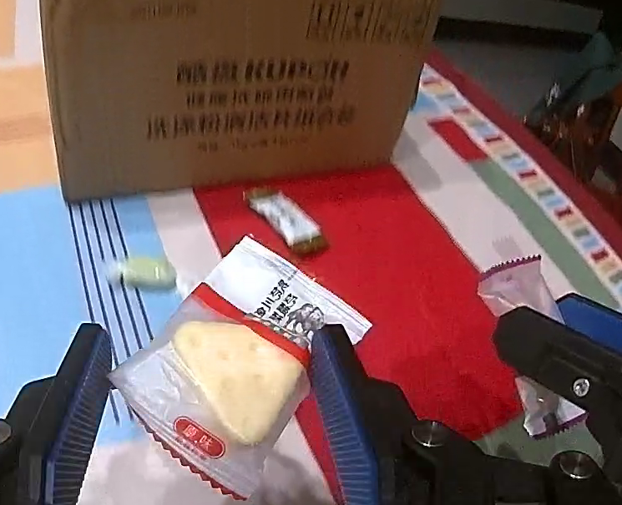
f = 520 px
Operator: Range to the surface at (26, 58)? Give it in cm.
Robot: approximately 39.9 cm
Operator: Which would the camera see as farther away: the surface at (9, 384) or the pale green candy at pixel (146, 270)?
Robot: the pale green candy at pixel (146, 270)
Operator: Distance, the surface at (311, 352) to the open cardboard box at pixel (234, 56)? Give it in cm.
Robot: approximately 18.5 cm
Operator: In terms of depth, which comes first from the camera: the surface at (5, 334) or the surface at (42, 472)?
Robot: the surface at (42, 472)
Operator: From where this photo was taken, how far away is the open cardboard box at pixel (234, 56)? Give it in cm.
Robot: approximately 25.5 cm
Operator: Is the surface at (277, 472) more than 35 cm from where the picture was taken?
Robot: no
